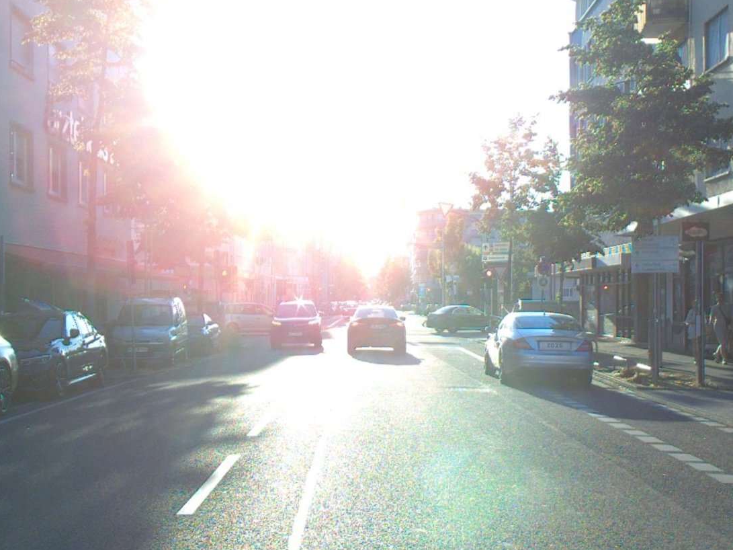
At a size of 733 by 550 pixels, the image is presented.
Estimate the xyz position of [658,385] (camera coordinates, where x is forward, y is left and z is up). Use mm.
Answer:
(21277, -5755, -2077)

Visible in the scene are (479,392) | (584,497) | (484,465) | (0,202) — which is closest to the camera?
(584,497)

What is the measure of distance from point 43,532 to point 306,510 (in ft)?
5.96

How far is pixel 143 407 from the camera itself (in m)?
15.7

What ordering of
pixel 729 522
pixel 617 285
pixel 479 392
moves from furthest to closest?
pixel 617 285
pixel 479 392
pixel 729 522

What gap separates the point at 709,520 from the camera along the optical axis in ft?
25.7

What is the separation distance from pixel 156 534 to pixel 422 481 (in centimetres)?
269

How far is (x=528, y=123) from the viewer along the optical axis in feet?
148

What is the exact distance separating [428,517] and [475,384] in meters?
12.7

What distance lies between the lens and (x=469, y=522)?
7.48 meters

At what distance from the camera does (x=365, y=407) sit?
49.7 ft

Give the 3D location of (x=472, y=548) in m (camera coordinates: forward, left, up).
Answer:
(6.69, -0.66, -1.61)

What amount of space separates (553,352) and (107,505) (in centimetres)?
1380

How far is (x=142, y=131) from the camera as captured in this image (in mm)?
23222

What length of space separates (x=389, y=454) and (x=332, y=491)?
2081mm

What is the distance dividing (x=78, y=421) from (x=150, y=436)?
7.53 feet

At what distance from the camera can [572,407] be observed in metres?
16.1

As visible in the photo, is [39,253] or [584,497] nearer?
[584,497]

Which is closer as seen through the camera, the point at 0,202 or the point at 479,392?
the point at 479,392

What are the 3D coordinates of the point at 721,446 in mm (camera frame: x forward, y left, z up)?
(12098, -3987, -1838)

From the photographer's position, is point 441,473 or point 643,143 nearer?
point 441,473

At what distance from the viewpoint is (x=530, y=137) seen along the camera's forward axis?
45.2 metres

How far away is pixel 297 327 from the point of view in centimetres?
3915
